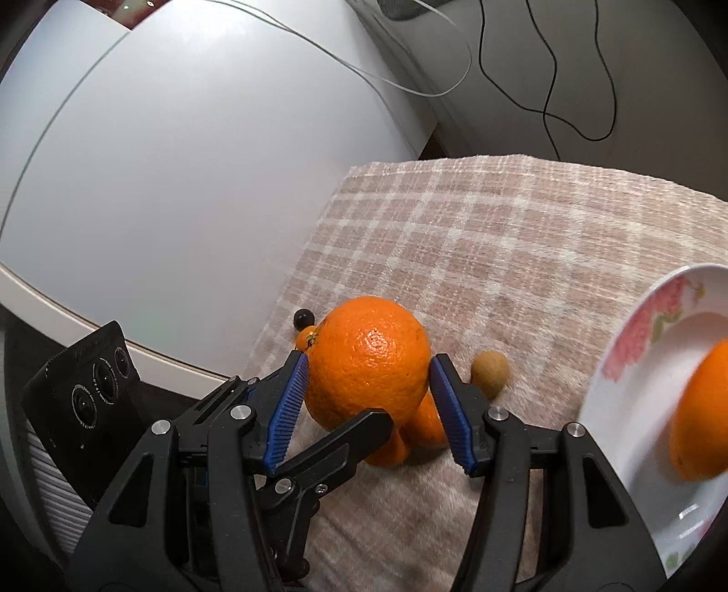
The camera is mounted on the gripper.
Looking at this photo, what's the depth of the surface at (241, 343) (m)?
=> About 0.353 m
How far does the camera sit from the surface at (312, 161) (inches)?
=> About 14.3 in
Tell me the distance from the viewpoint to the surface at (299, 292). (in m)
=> About 0.321 m
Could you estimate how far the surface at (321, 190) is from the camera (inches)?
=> About 15.2 in
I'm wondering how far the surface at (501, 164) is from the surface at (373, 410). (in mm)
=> About 235 mm
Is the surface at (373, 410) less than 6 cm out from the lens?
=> No
